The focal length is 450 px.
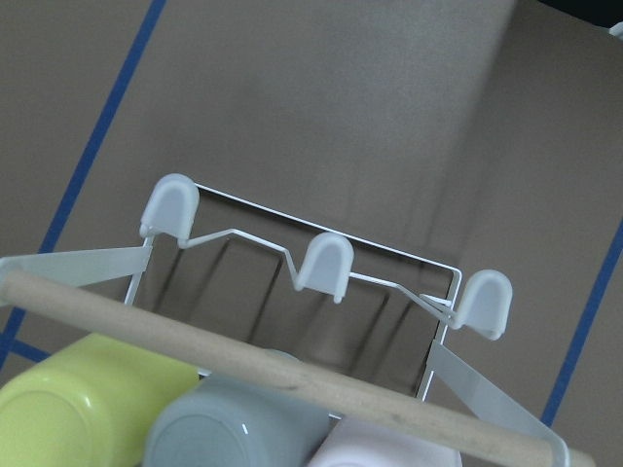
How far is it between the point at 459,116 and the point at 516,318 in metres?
0.162

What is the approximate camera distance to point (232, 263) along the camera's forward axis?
340mm

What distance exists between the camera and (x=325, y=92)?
0.346 meters

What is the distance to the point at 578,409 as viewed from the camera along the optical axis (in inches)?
13.61

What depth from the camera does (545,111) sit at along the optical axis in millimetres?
351

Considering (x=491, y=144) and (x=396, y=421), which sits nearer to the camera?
(x=396, y=421)

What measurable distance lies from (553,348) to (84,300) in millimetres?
331

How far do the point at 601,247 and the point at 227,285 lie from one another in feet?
0.953

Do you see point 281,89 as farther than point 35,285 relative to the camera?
Yes

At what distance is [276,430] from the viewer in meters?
0.194

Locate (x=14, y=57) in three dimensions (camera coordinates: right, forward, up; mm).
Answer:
(-227, 340, 132)

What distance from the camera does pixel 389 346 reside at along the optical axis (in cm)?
34.3

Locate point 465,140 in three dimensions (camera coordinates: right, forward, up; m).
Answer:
(0.118, 0.348, 0.071)

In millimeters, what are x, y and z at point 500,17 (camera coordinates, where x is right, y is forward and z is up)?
(147, 351, 168)

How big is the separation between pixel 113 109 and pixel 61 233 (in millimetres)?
102

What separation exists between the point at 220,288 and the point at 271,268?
41 mm

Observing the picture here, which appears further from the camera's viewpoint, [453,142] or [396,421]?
[453,142]

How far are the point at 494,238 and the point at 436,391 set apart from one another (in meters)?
0.125

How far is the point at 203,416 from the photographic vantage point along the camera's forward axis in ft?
0.604

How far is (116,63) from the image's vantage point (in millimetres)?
342

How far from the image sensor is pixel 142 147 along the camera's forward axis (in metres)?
0.341
